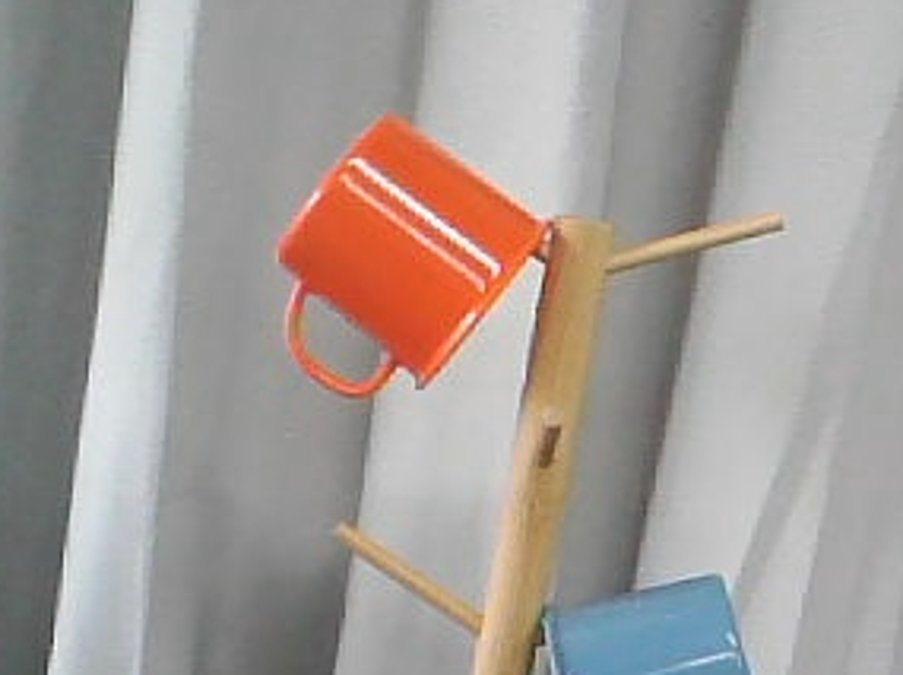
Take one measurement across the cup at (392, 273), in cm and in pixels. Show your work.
Real size ≈ 6.7 cm
Endpoints: (305, 209), (471, 331)
Size in pixels = √((471 - 305)² + (331 - 209)²) = 206 px
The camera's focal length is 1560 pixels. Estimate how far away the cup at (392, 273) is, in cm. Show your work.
Depth = focal length × real size / size in pixels = 1560 × 6.7 / 206 = 50.7 cm
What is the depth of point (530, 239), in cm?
53.1
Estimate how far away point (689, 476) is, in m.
0.707
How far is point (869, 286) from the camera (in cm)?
66.4
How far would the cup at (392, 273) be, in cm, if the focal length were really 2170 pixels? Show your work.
Depth = focal length × real size / size in pixels = 2170 × 6.7 / 206 = 70.6 cm
